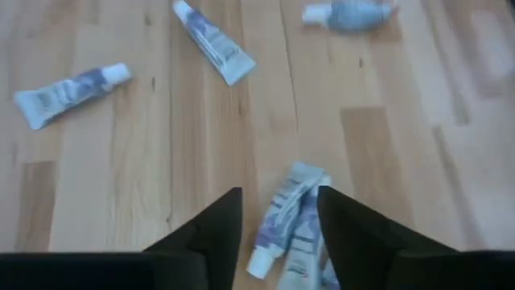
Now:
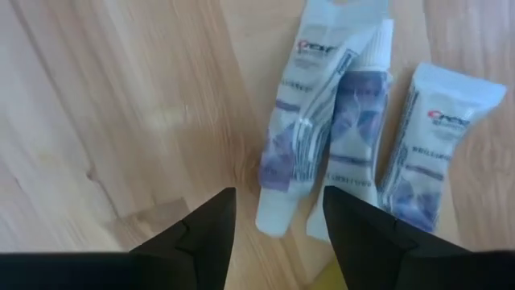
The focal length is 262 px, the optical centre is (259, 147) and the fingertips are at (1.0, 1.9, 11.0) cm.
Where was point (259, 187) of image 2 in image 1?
[252, 247]
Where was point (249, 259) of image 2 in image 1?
out of view
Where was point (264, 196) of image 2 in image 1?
[254, 251]
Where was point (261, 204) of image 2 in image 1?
[252, 257]
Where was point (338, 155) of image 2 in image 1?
[297, 235]
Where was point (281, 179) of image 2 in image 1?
[266, 241]
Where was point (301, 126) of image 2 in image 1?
[281, 216]
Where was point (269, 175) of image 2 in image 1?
[260, 237]
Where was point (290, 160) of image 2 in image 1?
[273, 232]
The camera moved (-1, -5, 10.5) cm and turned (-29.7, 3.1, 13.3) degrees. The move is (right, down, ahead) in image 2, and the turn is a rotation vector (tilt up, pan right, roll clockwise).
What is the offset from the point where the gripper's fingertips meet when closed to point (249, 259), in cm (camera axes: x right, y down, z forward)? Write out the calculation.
Same point in image 1: out of view, so can't triangulate
Depth: about 13.4 cm
Right of the camera = (x - centre x) * depth / focal length = (249 - 259) * 13.4 / 262 = -0.5 cm
Down from the camera = (y - centre y) * depth / focal length = (259 - 147) * 13.4 / 262 = 5.7 cm
From the fingertips = (right, down, depth) - fingertips = (-0.5, 5.7, 13.4) - (1.0, 1.9, 11.0) = (-1.5, 3.8, 2.4) cm
Between the fingers? no
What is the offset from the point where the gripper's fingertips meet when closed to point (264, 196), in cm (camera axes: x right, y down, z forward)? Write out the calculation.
Same point in image 1: (254, 251)
Lens distortion: small
Corrected for the turn = (254, 251) rotated by (29.7, -3.1, -13.3) degrees = (248, 111)
Parallax in y = 111 - 196 = -85 px
Pixels from centre = 111 - 147 = -36 px
Depth = (focal length * move down - pixels from centre * move ahead) / parallax = (262 * (-5) - (-36) * 10.5) / (-85) = (-1310 - (-378)) / (-85) = -932 / (-85) = 11.0 cm
Right of the camera = (x - centre x) * depth / focal length = (264 - 259) * 11.0 / 262 = 0.2 cm
Down from the camera = (y - centre y) * depth / focal length = (196 - 147) * 11.0 / 262 = 2.1 cm
From the fingertips = (right, down, depth) - fingertips = (0.2, 2.1, 11.0) - (1.0, 1.9, 11.0) = (-0.8, 0.2, 0.0) cm
Between the fingers? yes
